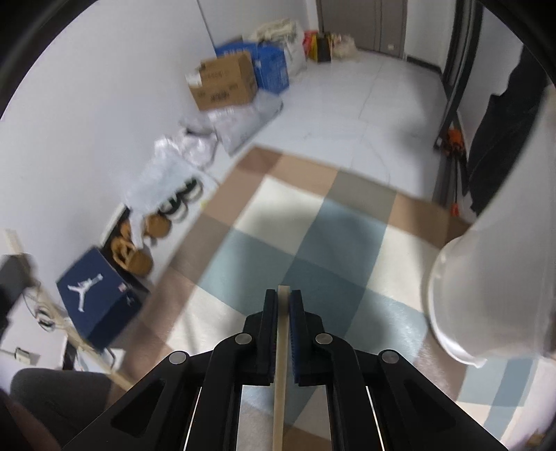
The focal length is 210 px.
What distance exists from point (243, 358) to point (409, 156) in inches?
36.01

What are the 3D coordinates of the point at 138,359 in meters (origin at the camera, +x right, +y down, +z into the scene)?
(-0.139, 0.113, 0.146)

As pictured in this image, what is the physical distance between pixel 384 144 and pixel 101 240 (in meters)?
1.254

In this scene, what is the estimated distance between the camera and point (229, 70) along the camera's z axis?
0.619 m

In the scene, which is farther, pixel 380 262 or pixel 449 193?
pixel 449 193

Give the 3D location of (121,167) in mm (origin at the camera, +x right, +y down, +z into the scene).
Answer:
(-648, -294, 636)

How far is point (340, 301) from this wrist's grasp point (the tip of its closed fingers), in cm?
4.9

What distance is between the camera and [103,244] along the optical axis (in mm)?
653

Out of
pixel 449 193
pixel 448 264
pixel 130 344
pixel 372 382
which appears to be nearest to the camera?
pixel 372 382

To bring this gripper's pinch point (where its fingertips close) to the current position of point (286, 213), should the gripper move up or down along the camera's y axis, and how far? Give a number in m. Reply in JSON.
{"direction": "up", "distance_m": 0.061}

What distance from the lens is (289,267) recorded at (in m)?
0.169

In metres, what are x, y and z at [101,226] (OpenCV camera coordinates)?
(-0.749, -0.059, 0.645)

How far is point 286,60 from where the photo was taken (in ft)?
2.902

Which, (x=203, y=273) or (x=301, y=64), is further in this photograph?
(x=301, y=64)

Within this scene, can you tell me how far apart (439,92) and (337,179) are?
162.3 centimetres

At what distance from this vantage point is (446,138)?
2.122ft

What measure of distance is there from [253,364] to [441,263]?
0.149 metres

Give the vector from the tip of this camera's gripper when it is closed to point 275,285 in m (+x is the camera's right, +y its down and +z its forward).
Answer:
(-0.008, -0.002, 0.035)

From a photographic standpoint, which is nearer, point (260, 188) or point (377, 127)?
point (260, 188)

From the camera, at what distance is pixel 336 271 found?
163 millimetres

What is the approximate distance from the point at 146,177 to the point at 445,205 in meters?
1.081

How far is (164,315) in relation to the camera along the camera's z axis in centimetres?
16.3

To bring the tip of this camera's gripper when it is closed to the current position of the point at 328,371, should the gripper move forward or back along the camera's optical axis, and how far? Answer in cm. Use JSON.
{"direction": "back", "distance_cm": 6.3}

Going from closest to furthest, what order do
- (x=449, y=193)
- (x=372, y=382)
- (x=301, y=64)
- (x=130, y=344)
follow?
(x=372, y=382) < (x=130, y=344) < (x=449, y=193) < (x=301, y=64)

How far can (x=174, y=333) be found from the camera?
15.5 cm

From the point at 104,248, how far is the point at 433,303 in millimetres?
995

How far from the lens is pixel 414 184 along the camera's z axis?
2.163 feet
